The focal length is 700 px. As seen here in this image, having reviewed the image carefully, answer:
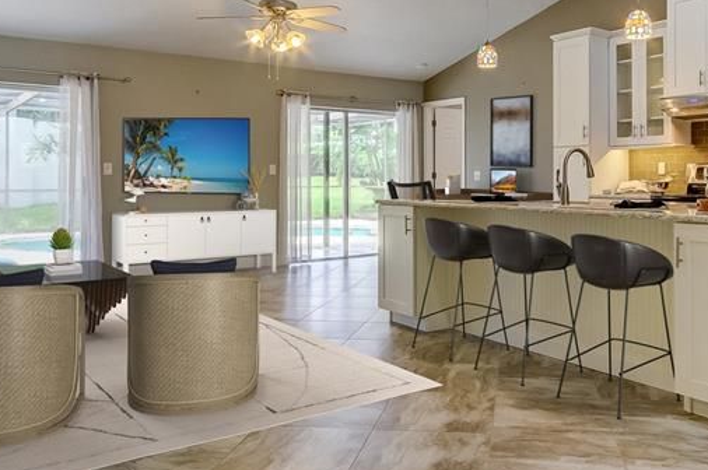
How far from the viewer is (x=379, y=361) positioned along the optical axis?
438 cm

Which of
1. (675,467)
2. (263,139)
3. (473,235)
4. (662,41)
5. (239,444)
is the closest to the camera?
(675,467)

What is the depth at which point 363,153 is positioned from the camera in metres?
9.50

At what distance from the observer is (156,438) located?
331cm

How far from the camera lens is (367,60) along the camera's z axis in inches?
343

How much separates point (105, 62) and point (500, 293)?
5.24 metres

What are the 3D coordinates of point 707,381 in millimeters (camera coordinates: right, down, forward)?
(1628, 673, 3135)

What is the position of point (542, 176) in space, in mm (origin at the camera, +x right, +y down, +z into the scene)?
(2141, -660, 7738)

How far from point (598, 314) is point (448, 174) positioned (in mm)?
5579

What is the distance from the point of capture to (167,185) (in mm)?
8152

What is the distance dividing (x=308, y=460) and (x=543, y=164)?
18.1ft

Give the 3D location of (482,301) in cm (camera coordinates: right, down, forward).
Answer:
(91, 46, 492)

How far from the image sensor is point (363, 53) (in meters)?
8.44

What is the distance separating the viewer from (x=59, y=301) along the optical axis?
132 inches

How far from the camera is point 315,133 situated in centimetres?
912

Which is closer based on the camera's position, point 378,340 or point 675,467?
point 675,467

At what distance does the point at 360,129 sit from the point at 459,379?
5917 millimetres

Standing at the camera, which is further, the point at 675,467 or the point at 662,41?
the point at 662,41

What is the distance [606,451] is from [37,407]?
7.99 feet

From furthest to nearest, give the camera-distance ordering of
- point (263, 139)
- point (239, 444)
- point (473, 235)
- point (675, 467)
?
point (263, 139), point (473, 235), point (239, 444), point (675, 467)

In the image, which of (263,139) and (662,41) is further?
(263,139)

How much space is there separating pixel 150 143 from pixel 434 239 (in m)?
4.58

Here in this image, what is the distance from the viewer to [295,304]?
631 cm
